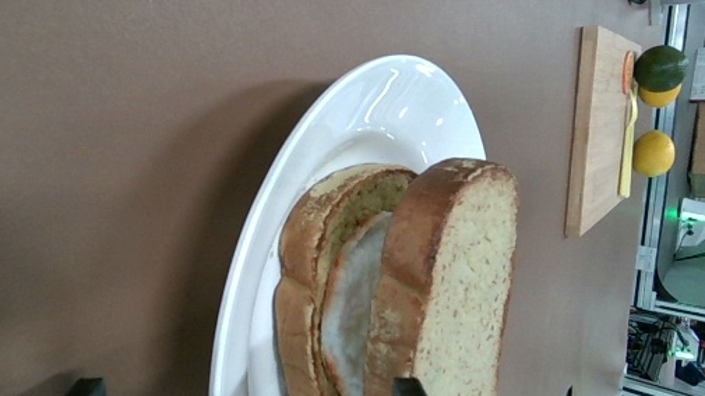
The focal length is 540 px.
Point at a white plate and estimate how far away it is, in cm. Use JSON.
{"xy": [395, 110], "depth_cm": 23.7}
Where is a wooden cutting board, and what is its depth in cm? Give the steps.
Position in the image: (600, 110)
Edges: (594, 221), (611, 33)
Span in the image = √((611 − 594)² + (221 − 33)²) = 189 px
Actual span ≈ 23.2 cm
Depth = focal length × actual span ÷ span in the image = 540 × 23.2 ÷ 189 = 66.3 cm
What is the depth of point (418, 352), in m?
0.177
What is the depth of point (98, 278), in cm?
16.0
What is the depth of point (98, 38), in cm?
15.2
